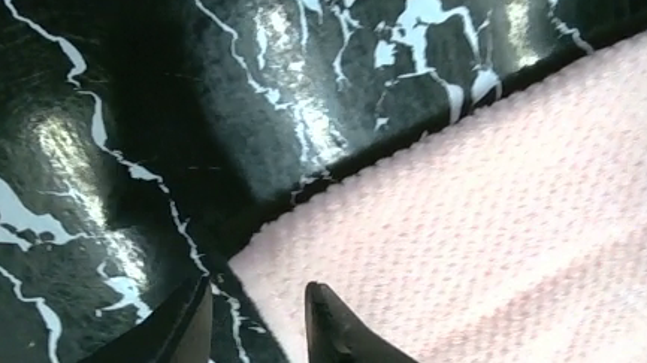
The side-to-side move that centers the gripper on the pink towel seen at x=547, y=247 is 3.8 in right.
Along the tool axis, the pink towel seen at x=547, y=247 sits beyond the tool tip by 1.5 in.
